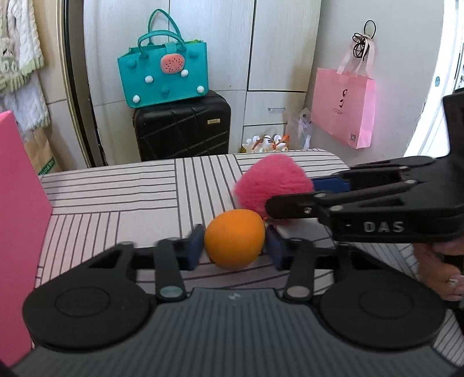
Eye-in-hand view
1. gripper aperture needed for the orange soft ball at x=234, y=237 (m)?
0.039
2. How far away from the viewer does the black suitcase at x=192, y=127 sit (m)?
0.741
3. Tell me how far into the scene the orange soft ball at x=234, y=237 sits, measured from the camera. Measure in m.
0.128
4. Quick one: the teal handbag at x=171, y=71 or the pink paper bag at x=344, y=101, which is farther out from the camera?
pink paper bag
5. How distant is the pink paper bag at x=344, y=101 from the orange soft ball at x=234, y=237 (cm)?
79.8
